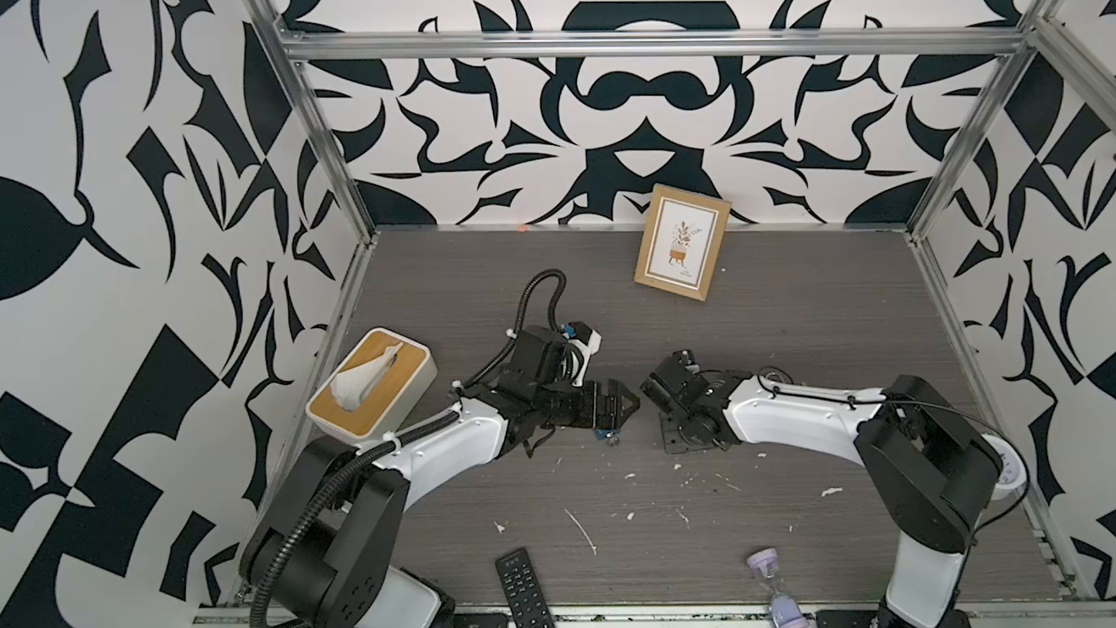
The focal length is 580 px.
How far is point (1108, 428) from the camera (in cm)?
76.3
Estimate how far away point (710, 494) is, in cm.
88.9
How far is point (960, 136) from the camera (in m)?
1.111
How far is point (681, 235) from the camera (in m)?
1.089
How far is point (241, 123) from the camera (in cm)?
87.5
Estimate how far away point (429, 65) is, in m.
1.003
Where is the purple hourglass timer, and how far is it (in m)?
(788, 616), 0.751 m
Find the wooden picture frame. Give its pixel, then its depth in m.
(681, 239), 1.097 m
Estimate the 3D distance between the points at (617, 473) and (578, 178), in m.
0.595
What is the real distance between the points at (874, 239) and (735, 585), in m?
0.795
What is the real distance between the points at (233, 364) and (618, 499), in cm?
60.8
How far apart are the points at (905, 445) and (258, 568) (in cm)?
52.4
